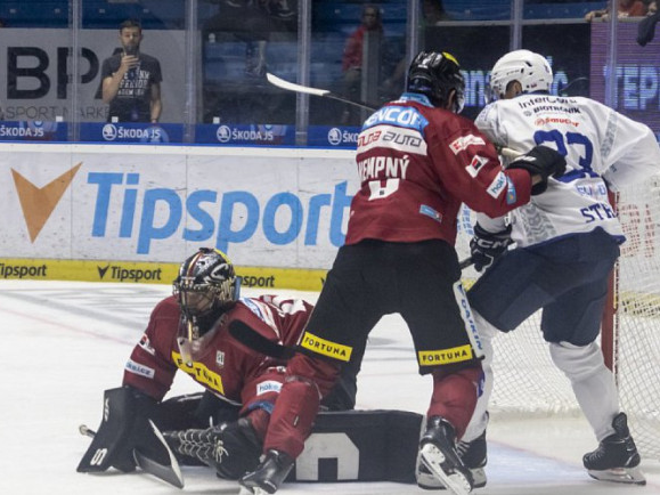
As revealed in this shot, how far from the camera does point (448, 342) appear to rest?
8.16 meters

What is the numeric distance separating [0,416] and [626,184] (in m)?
2.74

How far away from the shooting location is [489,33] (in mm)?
19264

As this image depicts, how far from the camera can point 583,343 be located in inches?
354

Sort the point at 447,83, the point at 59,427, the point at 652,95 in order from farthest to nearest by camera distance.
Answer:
the point at 652,95
the point at 59,427
the point at 447,83

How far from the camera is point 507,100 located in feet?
29.6

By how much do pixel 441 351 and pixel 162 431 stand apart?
1.44 m

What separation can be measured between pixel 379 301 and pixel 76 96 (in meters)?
12.2

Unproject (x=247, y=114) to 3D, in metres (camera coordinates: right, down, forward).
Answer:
(-0.52, -0.85, 19.97)

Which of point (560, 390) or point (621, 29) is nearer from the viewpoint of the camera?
point (560, 390)

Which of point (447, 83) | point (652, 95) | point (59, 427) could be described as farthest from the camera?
point (652, 95)

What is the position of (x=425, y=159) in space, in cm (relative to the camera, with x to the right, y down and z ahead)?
(25, -23, 819)

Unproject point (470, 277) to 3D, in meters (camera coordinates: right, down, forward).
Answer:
(0.61, 0.13, 13.59)

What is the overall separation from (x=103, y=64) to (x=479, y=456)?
38.3 ft

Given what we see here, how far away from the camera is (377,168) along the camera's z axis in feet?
27.1

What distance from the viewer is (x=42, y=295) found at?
18440mm

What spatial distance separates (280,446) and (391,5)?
38.7ft

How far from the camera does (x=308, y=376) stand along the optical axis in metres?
8.34

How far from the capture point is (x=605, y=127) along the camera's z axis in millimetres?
9046

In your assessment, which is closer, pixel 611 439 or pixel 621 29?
pixel 611 439

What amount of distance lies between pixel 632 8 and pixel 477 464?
30.8 feet

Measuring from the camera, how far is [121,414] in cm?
913

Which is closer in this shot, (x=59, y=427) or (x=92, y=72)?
(x=59, y=427)
